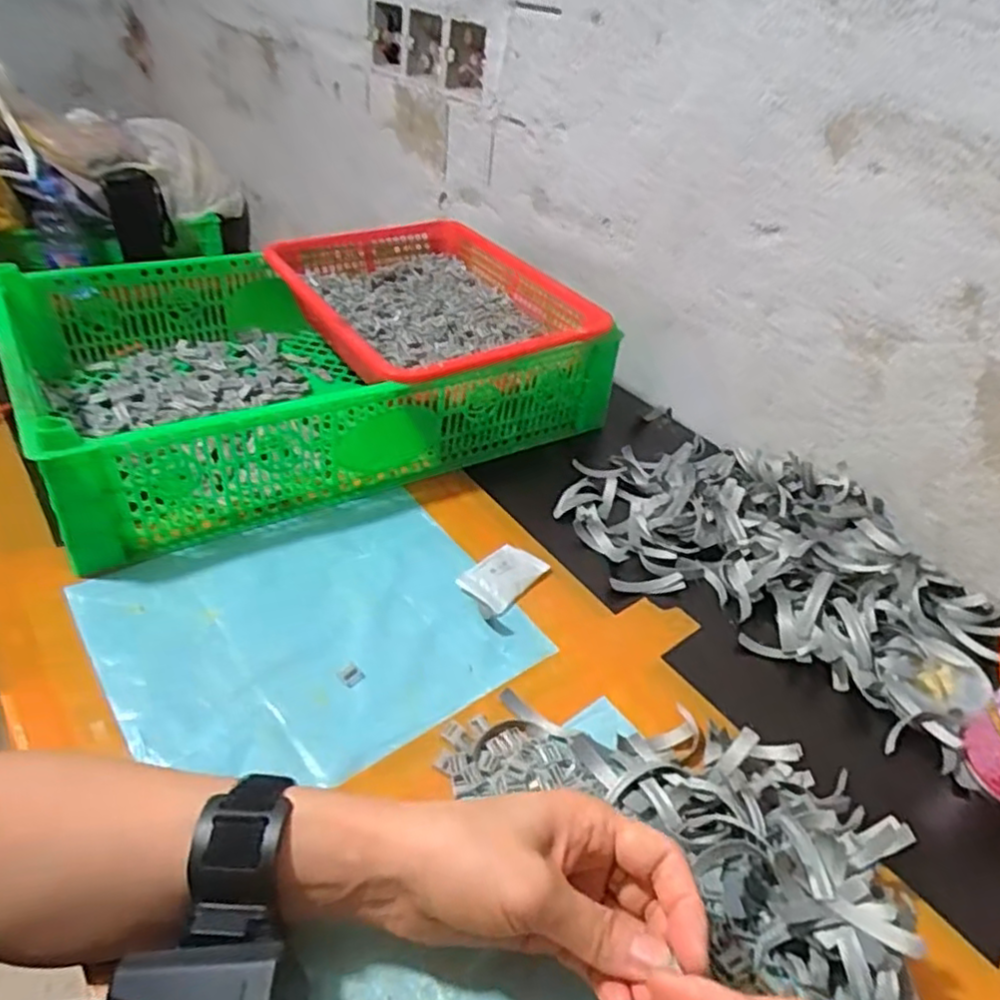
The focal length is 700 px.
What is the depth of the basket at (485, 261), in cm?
67.7
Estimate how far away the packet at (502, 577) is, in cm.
50.6
